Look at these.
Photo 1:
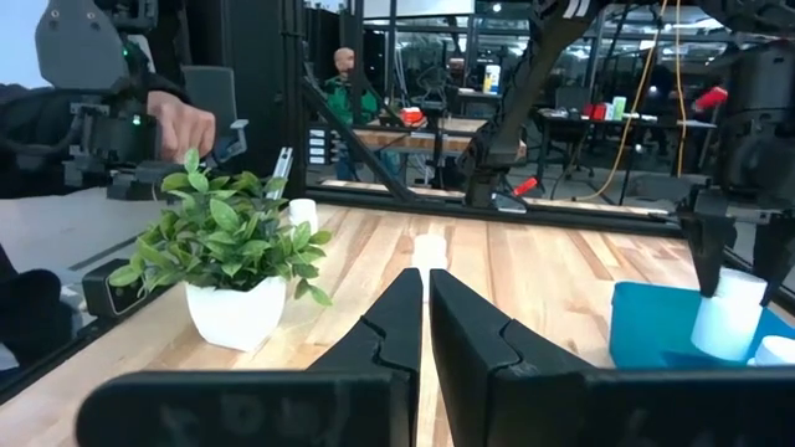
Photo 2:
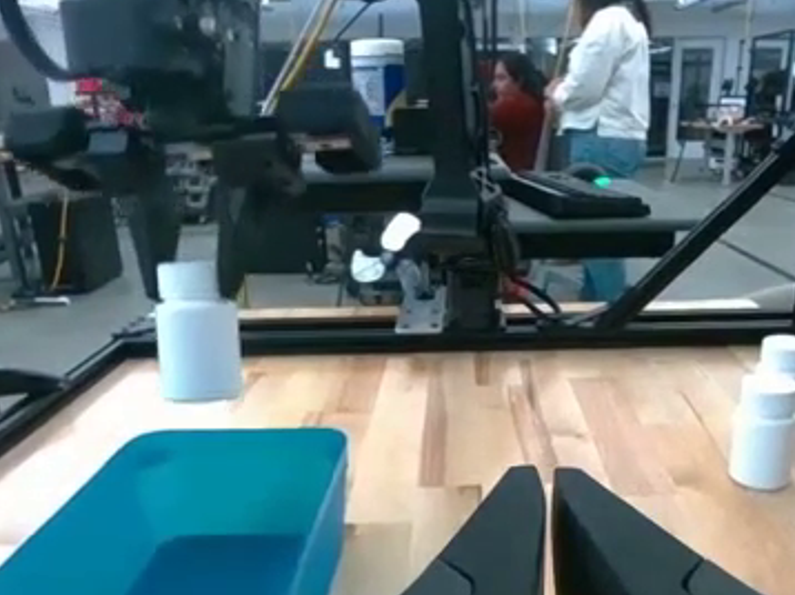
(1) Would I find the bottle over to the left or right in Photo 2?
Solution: left
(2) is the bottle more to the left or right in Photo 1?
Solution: right
